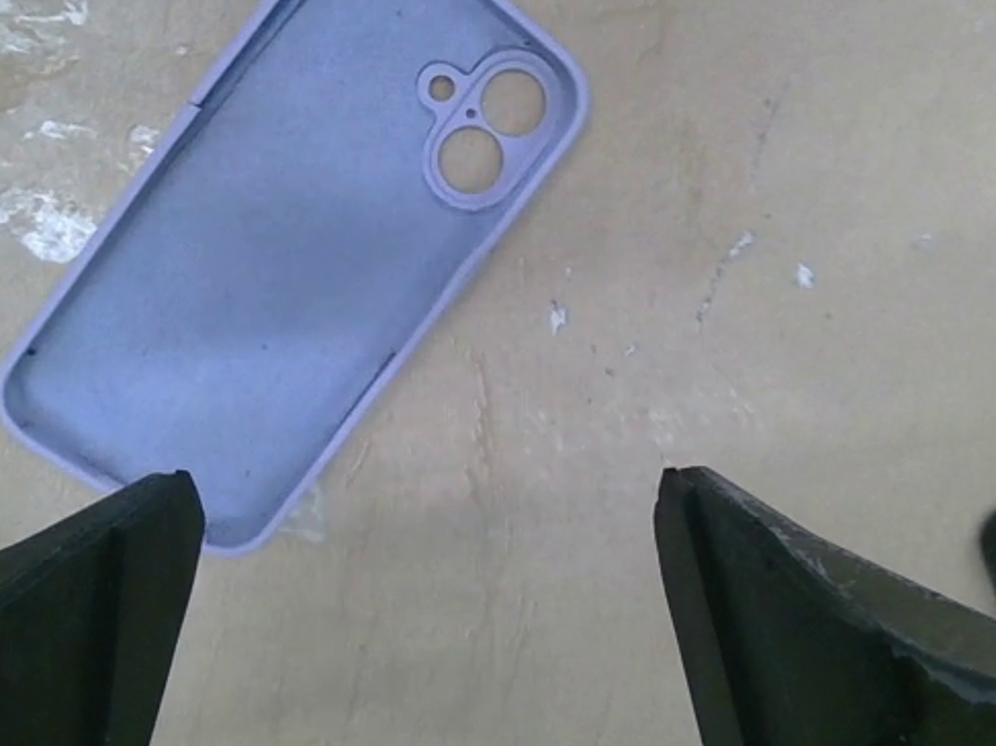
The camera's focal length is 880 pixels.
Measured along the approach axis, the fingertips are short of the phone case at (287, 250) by 78 mm.
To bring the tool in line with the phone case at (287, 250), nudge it left.
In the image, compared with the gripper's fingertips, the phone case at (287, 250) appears higher.
